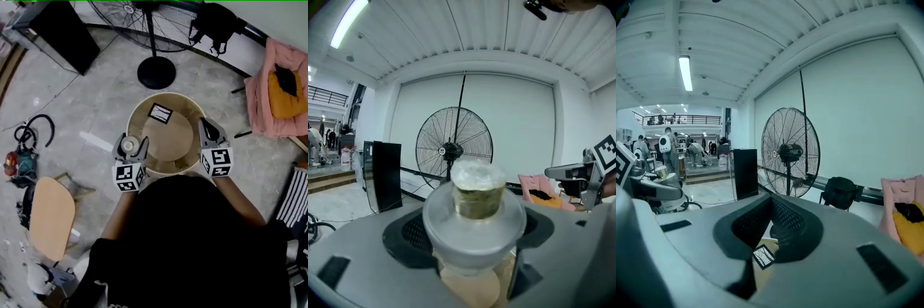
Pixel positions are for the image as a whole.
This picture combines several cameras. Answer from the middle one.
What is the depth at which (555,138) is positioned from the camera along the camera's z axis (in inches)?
45.75

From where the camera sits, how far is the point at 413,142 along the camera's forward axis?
6.274 feet

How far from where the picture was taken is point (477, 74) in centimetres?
149.8

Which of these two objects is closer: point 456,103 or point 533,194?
point 533,194

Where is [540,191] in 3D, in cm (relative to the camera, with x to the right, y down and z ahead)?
(104.8, 51.5, 91.3)

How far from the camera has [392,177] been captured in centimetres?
113.4

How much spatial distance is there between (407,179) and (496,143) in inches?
76.10

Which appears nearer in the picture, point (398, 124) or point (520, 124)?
point (520, 124)

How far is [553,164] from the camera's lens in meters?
1.155

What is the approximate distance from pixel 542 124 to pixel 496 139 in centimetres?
92.6

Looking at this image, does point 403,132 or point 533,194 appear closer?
point 533,194

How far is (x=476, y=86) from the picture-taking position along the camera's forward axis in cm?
152.2

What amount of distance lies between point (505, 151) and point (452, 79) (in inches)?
71.86

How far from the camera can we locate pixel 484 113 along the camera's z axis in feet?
4.979

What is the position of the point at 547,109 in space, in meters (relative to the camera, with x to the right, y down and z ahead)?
(1.594, -0.866, 1.180)

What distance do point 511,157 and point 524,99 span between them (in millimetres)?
1137

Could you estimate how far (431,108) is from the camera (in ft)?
5.806
